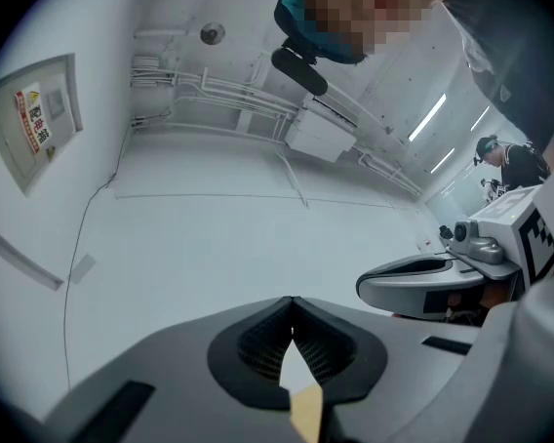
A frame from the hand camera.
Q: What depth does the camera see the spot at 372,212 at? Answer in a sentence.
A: In this image, the depth of the spot at 372,212 is roughly 211.6 cm.
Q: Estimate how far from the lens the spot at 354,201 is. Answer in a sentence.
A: The spot at 354,201 is at a depth of 206.2 cm.
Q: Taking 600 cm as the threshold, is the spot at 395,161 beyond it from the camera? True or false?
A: false
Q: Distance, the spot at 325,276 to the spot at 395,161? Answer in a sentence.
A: Going straight from the spot at 325,276 to the spot at 395,161 covers 400.8 cm.
